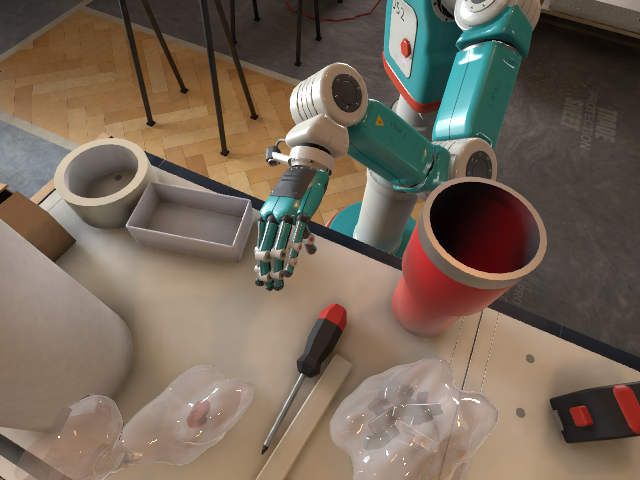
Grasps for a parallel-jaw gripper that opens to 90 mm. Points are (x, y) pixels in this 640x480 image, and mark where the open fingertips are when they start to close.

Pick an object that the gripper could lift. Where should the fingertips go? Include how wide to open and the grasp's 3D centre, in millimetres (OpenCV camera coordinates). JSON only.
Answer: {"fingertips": [[284, 365], [325, 386]], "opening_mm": 46, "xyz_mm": [-16, 140, 393]}

